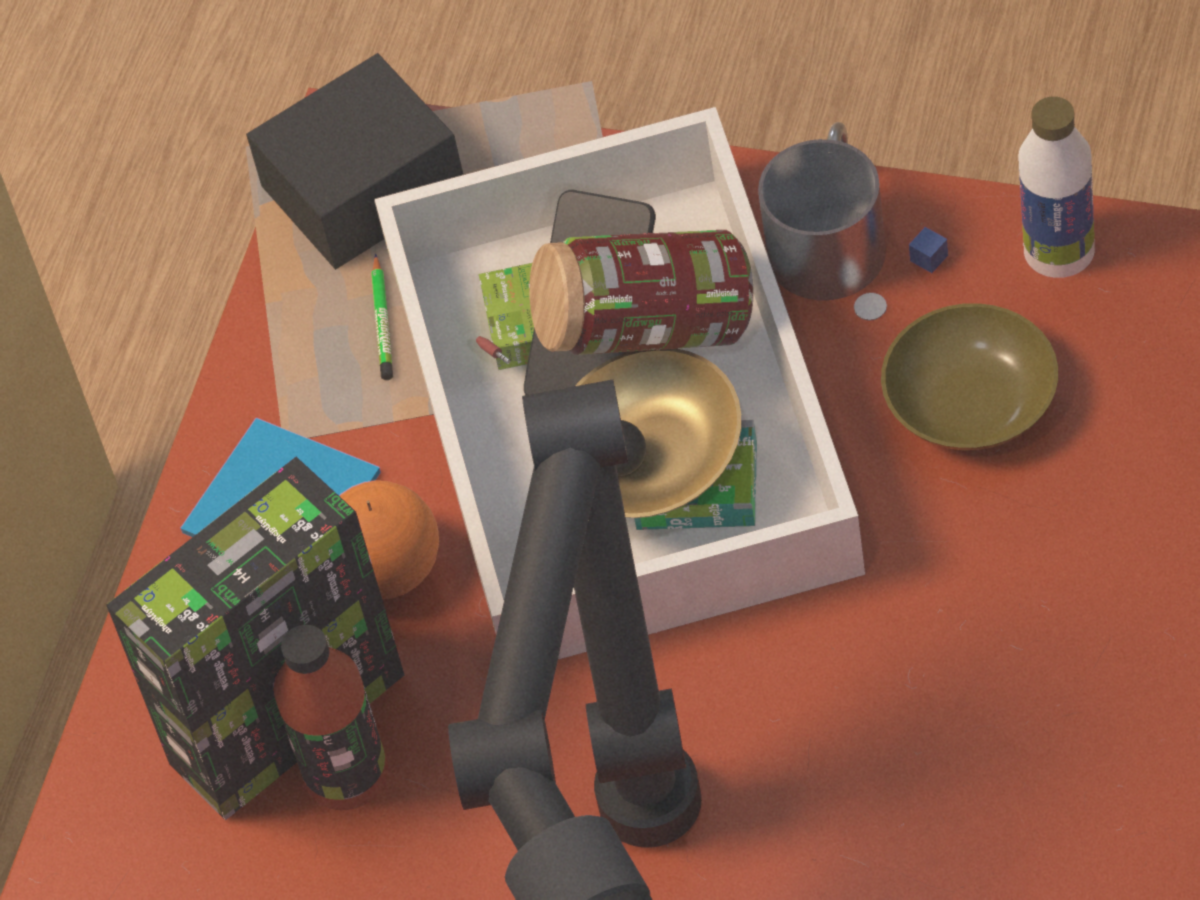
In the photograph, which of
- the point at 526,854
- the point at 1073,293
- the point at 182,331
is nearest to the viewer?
the point at 526,854

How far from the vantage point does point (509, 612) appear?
2645 mm

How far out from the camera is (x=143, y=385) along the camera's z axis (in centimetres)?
398.6

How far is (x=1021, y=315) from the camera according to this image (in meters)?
3.067

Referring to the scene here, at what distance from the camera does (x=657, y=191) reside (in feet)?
10.488

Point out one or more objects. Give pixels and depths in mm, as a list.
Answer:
- bowl [672, 425]: 3034 mm
- box [239, 624]: 2806 mm

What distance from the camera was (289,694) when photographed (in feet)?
9.309

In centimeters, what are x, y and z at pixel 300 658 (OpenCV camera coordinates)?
(-19.7, 13.7, 280.9)

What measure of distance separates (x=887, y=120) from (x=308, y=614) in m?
1.358

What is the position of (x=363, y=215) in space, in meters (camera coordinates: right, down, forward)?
(-0.176, -0.174, 3.177)

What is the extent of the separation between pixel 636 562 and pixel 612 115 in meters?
1.155

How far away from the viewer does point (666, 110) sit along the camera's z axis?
4098 millimetres

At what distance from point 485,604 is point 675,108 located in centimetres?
117.4

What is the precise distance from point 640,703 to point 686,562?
16.3cm

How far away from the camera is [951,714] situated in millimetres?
2924

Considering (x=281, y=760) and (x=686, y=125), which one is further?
(x=686, y=125)

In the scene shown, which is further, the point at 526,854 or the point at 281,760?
the point at 281,760

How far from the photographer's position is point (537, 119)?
3.261 m
